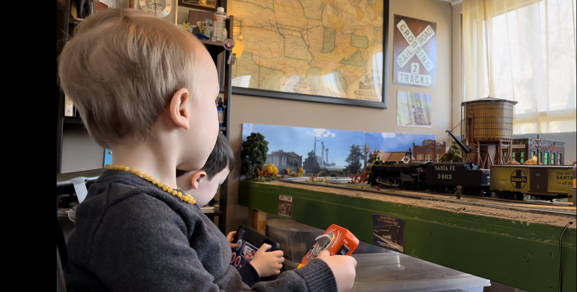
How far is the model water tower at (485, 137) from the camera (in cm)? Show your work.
Edges: (488, 97), (488, 168)
True span: about 29.2 cm
Apparent span = 168 - 97 = 71 px
Focal length: about 390 px
Depth = focal length * true span / apparent span = 390 * 29.2 / 71 = 160.4 cm
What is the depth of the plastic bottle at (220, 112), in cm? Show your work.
Edges: (219, 97), (223, 126)
True span: about 16.0 cm
Apparent span = sqrt((223 - 219)^2 + (126 - 97)^2) = 29 px
Depth = focal length * true span / apparent span = 390 * 16.0 / 29 = 215.2 cm
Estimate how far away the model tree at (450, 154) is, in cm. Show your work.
Edges: (438, 160), (462, 159)
True span: about 8.3 cm
Apparent span = sqrt((462 - 438)^2 + (160 - 159)^2) = 24 px
Depth = focal length * true span / apparent span = 390 * 8.3 / 24 = 134.9 cm
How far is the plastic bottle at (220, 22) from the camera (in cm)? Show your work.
Edges: (222, 7), (219, 41)
True span: about 18.3 cm
Apparent span = sqrt((222 - 219)^2 + (41 - 7)^2) = 34 px
Depth = focal length * true span / apparent span = 390 * 18.3 / 34 = 209.9 cm
